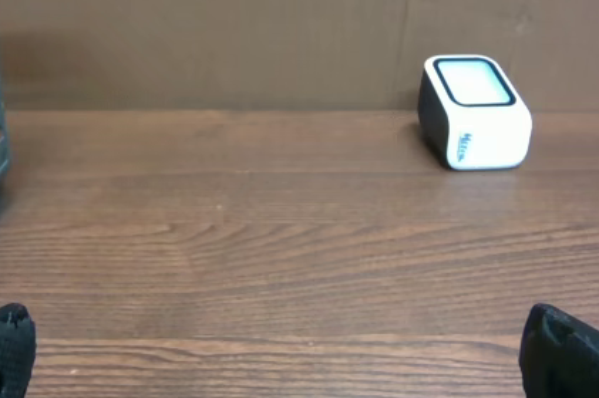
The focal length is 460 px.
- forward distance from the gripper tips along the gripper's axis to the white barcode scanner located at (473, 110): 36.3 cm
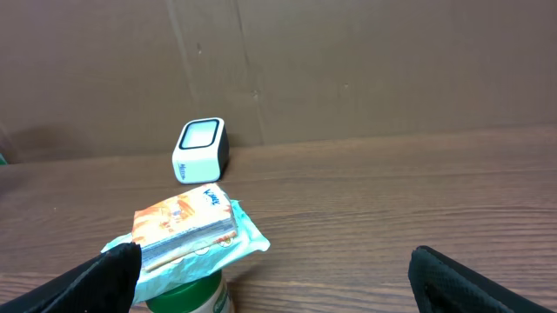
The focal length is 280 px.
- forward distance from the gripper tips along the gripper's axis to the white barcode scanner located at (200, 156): 38.9 cm
